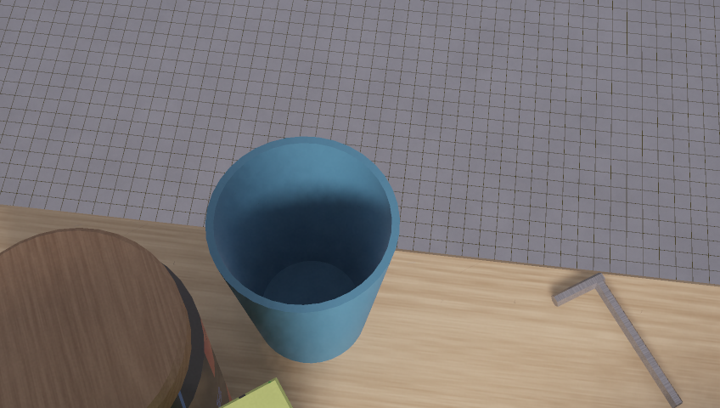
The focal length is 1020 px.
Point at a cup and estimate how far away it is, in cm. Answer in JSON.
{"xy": [304, 242], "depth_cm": 45.8}
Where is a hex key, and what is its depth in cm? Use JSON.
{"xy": [625, 327], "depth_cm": 45.9}
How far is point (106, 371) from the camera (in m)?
0.314
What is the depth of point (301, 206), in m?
0.433
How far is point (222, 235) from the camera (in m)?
0.394
